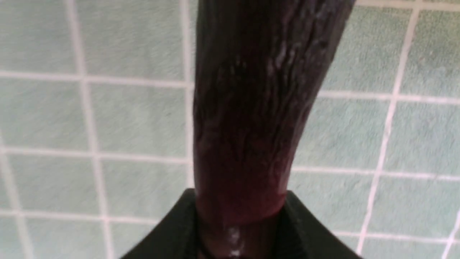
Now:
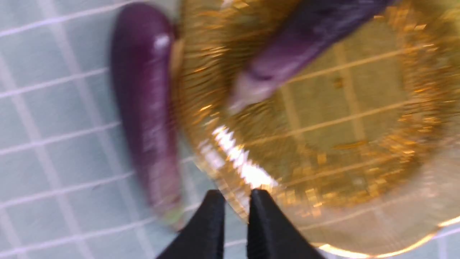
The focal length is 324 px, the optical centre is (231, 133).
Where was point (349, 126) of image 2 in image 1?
out of view
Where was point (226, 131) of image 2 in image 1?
out of view
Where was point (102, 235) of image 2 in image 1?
out of view
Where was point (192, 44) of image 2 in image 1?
out of view
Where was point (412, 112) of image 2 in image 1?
out of view
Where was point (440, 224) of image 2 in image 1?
out of view
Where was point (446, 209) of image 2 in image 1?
out of view
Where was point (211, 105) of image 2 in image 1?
out of view
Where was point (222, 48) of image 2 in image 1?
out of view
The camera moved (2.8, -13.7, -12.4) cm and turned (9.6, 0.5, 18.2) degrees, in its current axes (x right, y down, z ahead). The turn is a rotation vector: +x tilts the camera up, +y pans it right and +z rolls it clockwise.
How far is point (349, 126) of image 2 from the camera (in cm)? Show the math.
Same point in image 1: out of view, so can't triangulate
Estimated depth ≈ 25.4 cm
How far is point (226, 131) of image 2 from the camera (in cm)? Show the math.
Same point in image 1: out of view, so can't triangulate
Estimated depth ≈ 23.6 cm
